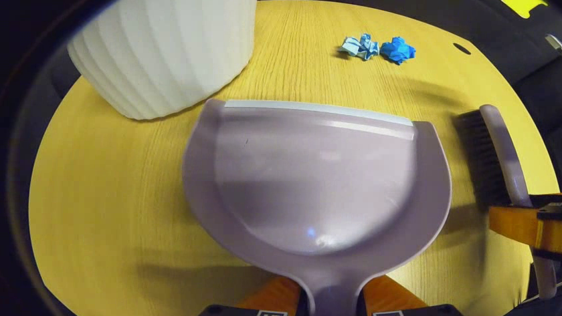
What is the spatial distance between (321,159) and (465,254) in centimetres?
18.1

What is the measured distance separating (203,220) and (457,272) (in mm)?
228

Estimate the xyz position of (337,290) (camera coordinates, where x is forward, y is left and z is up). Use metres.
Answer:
(0.091, -0.027, -0.080)

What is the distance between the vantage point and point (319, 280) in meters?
0.099

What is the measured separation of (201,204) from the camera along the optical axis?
128 millimetres

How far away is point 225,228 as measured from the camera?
0.127 m

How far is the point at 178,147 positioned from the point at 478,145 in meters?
0.329

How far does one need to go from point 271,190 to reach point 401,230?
3.95 inches

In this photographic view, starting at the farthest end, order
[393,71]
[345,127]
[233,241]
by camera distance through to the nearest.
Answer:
1. [393,71]
2. [345,127]
3. [233,241]

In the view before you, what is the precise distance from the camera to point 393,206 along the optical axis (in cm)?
14.3

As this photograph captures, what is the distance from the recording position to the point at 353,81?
21.7cm

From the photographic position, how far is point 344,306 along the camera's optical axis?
0.268ft

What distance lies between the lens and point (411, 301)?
0.064 m

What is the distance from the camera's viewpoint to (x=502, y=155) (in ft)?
0.438

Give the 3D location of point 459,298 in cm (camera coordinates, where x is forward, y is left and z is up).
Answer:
(10.9, -17.0, -15.5)

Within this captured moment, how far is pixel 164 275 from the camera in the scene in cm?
13.4

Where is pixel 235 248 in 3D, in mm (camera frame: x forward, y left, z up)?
(113, 29, -58)

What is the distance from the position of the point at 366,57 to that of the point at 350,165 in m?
0.180

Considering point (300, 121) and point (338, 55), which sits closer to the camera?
point (300, 121)

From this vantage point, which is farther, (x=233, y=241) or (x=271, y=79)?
(x=271, y=79)

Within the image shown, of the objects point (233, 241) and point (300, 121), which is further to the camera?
point (300, 121)

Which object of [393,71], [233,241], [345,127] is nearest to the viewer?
[233,241]

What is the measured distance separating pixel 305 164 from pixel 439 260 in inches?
6.22
